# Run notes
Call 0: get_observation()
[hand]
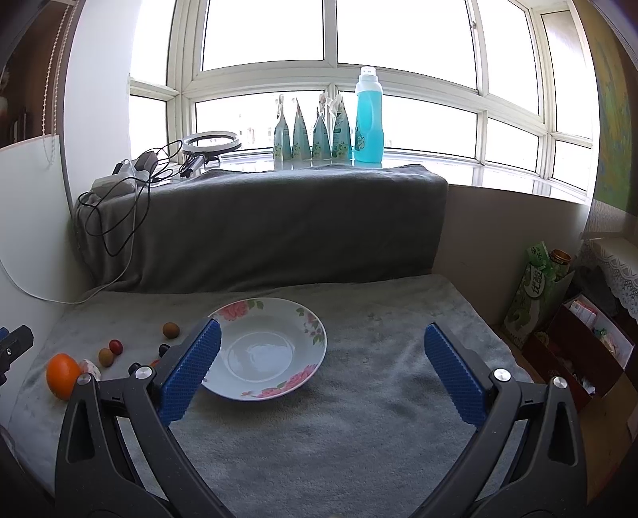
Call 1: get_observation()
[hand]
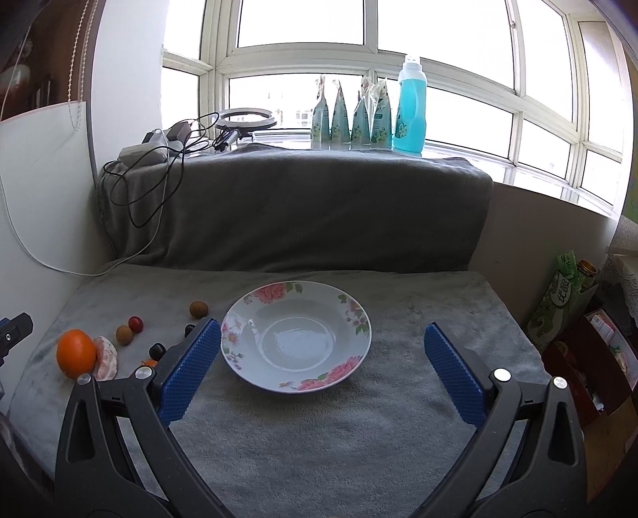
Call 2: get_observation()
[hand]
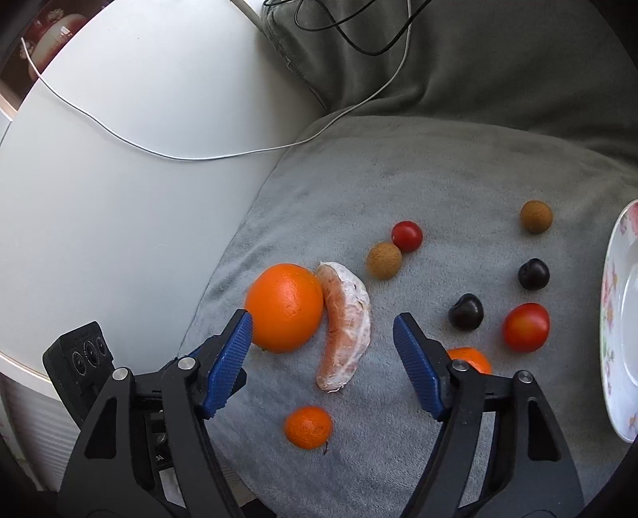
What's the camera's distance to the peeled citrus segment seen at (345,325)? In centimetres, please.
around 17.1 centimetres
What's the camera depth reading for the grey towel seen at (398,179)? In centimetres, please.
around 22.4 centimetres
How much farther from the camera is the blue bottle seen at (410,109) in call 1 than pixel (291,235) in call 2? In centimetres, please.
30.7 centimetres
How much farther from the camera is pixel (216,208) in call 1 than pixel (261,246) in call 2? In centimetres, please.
10.9 centimetres
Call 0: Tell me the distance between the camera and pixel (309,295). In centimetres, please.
around 41.9 centimetres
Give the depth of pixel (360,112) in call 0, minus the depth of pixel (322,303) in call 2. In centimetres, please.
44.8 centimetres
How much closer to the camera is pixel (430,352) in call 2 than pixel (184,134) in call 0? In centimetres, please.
87.0 centimetres
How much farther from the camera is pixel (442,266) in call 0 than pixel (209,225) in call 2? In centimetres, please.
18.7 centimetres
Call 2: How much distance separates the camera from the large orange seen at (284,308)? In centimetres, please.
around 17.8 centimetres
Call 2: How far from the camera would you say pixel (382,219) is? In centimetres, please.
around 21.8 centimetres
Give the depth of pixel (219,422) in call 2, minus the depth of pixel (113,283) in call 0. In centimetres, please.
-20.0 centimetres
